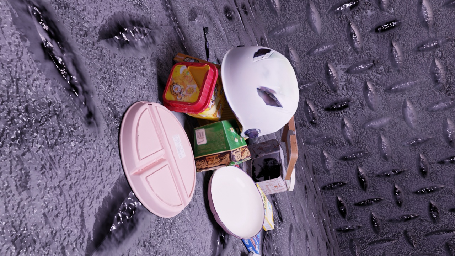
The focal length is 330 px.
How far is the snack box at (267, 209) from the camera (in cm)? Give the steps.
Opposite edges: (258, 184), (265, 231)
Physical size ≈ 14.7 cm
Size in the image = √((265 − 258)² + (231 − 184)²) = 48 px
Depth = focal length × physical size / size in the image = 330 × 14.7 / 48 = 101.1 cm
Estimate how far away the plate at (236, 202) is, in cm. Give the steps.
Opposite edges: (236, 166), (236, 237)
Physical size ≈ 17.9 cm
Size in the image = 237 − 166 = 71 px
Depth = focal length × physical size / size in the image = 330 × 17.9 / 71 = 83.2 cm
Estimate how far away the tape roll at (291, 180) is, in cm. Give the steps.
Opposite edges: (293, 167), (292, 191)
Physical size ≈ 7.6 cm
Size in the image = √((293 − 292)² + (191 − 167)²) = 24 px
Depth = focal length × physical size / size in the image = 330 × 7.6 / 24 = 104.5 cm
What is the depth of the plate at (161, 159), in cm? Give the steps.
Opposite edges: (142, 101), (171, 217)
Physical size ≈ 23.1 cm
Size in the image = √((171 − 142)² + (217 − 101)²) = 120 px
Depth = focal length × physical size / size in the image = 330 × 23.1 / 120 = 63.5 cm
